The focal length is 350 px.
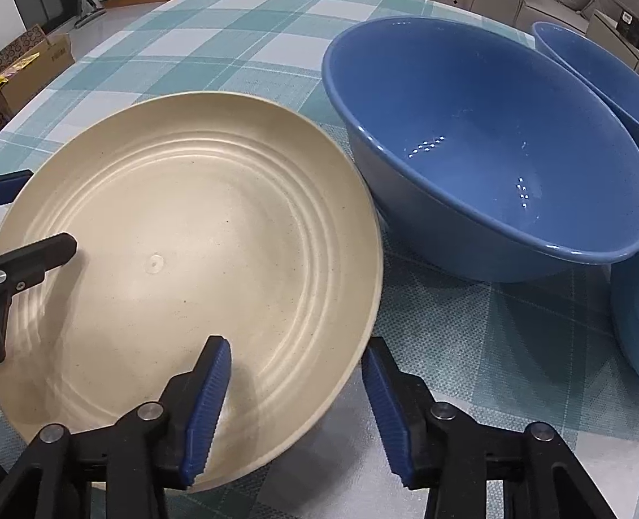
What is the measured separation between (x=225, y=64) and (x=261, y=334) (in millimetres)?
263

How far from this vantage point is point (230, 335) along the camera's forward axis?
0.138m

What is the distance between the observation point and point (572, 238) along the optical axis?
0.138m

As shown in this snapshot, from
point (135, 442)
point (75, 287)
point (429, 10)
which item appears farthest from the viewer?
point (429, 10)

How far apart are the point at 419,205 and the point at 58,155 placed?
0.193 meters

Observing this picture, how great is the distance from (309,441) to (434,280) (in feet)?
0.326

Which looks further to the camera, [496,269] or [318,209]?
[318,209]

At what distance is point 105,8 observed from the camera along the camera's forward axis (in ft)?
5.511

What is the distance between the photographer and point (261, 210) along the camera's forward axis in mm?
163

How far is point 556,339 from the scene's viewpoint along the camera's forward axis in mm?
156

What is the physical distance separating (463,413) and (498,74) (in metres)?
0.195

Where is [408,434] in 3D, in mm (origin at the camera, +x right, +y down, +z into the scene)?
(21, 40, 70)

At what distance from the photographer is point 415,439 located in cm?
6.9

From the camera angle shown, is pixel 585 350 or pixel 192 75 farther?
pixel 192 75

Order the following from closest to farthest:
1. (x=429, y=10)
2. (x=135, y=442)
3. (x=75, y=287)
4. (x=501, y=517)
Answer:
(x=135, y=442), (x=501, y=517), (x=75, y=287), (x=429, y=10)

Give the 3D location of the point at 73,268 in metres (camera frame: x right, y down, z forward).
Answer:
(-0.127, 0.005, 0.146)

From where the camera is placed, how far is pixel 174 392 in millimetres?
81

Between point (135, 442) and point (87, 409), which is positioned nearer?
point (135, 442)

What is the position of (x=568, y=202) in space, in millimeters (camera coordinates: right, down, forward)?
(137, -31, 152)

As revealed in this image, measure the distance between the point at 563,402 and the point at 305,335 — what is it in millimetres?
144

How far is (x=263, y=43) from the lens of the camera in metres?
0.302

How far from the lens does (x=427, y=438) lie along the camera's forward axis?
0.231 feet

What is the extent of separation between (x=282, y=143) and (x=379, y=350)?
11.6 centimetres
